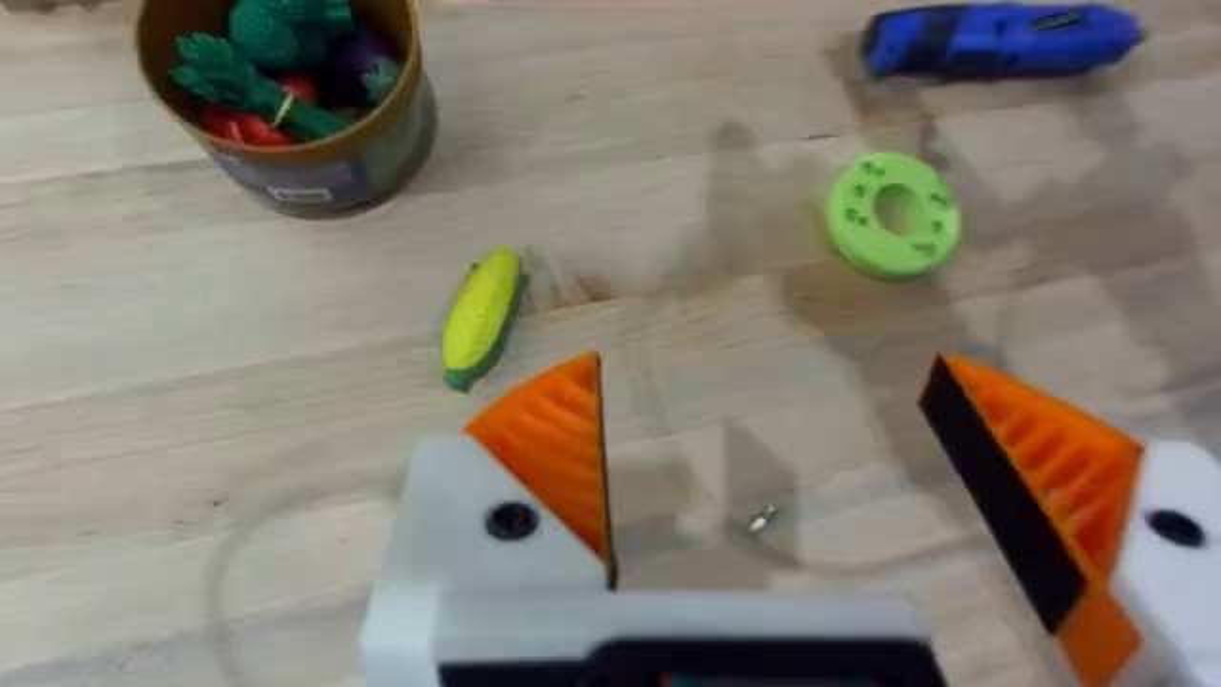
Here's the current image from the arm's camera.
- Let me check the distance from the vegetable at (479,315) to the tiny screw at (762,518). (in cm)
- 21.0 cm
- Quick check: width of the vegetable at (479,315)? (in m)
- 0.036 m
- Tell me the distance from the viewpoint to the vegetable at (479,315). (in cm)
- 40.3 cm
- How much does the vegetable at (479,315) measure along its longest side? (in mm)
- 93 mm
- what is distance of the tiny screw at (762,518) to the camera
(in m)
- 0.426 m
